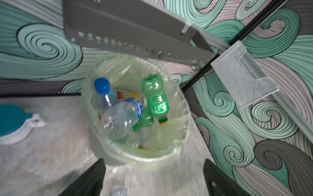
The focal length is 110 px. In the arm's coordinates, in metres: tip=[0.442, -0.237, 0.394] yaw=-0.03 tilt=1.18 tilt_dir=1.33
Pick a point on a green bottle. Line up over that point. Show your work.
Green bottle: at (157, 96)
Spot straight below the gripper: (100, 186)
Error right in the picture ≈ 0.069 m
Error up in the picture ≈ 0.180 m
Picture right, in the arm's axes = (cos(yaw), sin(yaw)) = (cos(-0.03), sin(-0.03)) = (1.000, -0.030)
Picture up, in the arm's axes = (-sin(yaw), cos(yaw)) = (0.030, 1.000)
Move = error right · picture right + error up · picture up = 0.069 · (1.000, -0.030) + 0.180 · (0.030, 1.000) = (0.074, 0.178) m
Target = tip + move = (0.442, -0.237) + (0.074, 0.178) = (0.516, -0.059) m
Length of the move = √(0.074² + 0.178²) = 0.193 m
Already lined up (within 0.02 m)? 0.193 ≥ 0.02, so no
